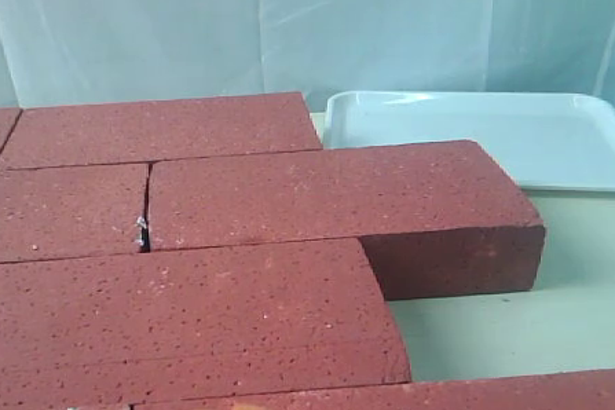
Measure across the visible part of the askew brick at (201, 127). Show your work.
Physical span ≈ 23.1 cm
Edge pixels: (10, 139), (309, 121)
Span in the image = √((309 − 10)² + (139 − 121)²) = 300 px
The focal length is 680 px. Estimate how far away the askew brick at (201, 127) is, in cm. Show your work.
Distance = focal length × physical span / span in the image = 680 × 23.1 / 300 = 52.4 cm
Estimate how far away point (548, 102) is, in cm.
64.0
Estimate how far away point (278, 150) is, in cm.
48.9
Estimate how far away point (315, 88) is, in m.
0.682
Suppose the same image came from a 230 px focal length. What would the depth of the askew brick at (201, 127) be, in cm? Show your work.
Distance = focal length × physical span / span in the image = 230 × 23.1 / 300 = 17.7 cm
